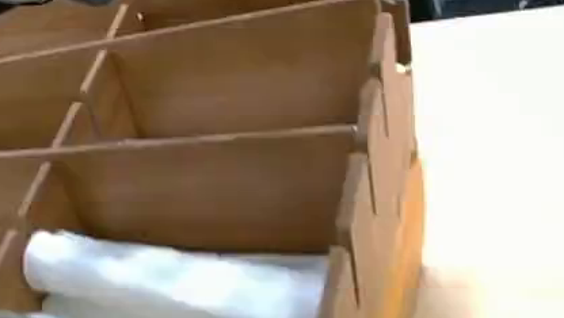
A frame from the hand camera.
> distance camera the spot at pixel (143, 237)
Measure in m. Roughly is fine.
0.19 m
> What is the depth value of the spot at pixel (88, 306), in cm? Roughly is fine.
16 cm
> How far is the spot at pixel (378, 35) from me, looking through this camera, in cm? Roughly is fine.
18 cm
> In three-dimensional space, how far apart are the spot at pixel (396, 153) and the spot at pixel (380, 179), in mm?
26 mm
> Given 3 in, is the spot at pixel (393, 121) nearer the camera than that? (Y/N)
N
